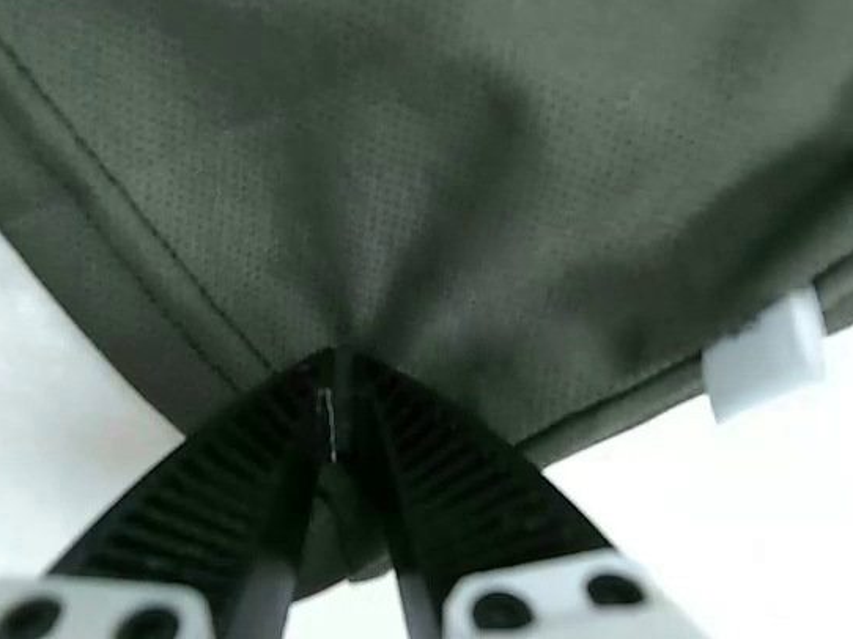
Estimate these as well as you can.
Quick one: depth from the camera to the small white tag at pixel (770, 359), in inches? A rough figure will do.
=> 5 in.
